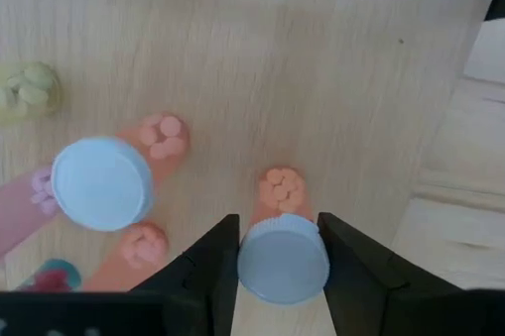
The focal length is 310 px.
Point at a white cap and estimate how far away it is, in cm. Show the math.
Position in the image: (101, 172)
Opposite edges: (52, 183), (152, 183)
Apparent span = 152 - 52 = 100 px
Real span ≈ 2.8 cm
Distance = focal length × real span / apparent span = 310 × 2.8 / 100 = 8.7 cm
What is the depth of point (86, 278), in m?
0.185
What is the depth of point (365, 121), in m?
0.139
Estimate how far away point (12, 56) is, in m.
0.145
